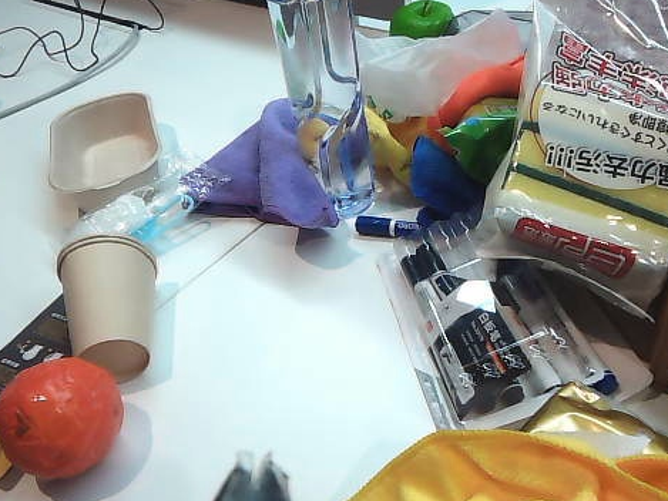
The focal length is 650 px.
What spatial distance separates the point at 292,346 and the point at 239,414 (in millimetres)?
67

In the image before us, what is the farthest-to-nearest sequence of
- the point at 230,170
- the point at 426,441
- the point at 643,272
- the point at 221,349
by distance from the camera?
the point at 230,170 → the point at 221,349 → the point at 643,272 → the point at 426,441

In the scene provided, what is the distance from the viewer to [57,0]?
119.7 cm

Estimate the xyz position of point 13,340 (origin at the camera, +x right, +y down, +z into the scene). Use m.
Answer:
(-0.264, 0.074, 0.529)

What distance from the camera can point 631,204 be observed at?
399 mm

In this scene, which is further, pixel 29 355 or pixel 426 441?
pixel 29 355

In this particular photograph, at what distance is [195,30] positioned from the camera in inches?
38.67

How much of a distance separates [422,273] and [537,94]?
0.520 feet

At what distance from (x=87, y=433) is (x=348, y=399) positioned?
170 millimetres

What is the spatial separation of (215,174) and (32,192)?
9.64 inches

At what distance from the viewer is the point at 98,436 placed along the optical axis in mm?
407

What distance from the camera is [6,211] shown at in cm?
69.1

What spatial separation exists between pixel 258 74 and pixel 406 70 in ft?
1.070

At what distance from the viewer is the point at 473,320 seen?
44.8 centimetres

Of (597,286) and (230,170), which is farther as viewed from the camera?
(230,170)

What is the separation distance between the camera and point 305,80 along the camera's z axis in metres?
0.509

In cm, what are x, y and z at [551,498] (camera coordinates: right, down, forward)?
(9.4, 10.8, 29.0)

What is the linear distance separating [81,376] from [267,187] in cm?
20.7

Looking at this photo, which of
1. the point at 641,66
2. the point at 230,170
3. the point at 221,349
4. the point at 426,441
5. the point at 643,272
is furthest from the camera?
the point at 230,170

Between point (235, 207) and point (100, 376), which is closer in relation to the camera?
point (100, 376)

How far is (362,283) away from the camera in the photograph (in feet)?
1.743

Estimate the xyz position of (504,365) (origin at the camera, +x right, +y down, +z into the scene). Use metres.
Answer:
(0.108, 0.072, 0.416)

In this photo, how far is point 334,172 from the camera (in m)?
0.558
